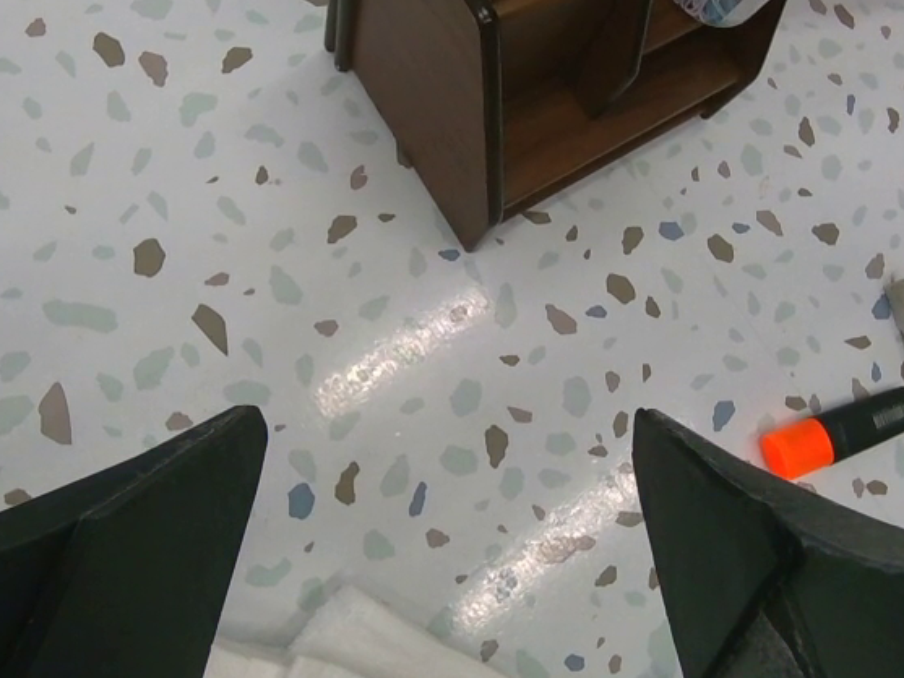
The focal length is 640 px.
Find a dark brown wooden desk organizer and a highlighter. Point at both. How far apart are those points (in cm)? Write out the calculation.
Dark brown wooden desk organizer: at (565, 64), depth ≈ 29.6 cm
Highlighter: at (836, 433), depth ≈ 34.0 cm
Difference across the image ≈ 23.8 cm
Depth difference = 34.0 - 29.6 = 4.4 cm
Total distance = √(difference across the image² + depth difference²) = √(23.8² + 4.4²) = 24.2 cm
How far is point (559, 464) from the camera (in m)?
0.319
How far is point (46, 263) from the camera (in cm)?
28.7
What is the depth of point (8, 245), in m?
0.285
